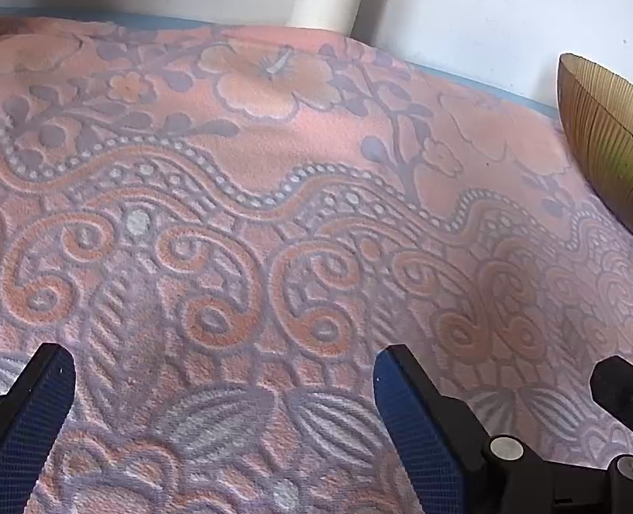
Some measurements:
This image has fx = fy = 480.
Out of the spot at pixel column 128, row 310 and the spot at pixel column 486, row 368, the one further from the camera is the spot at pixel column 486, row 368.
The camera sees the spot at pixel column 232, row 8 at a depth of 372mm.
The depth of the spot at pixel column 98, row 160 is 194mm.
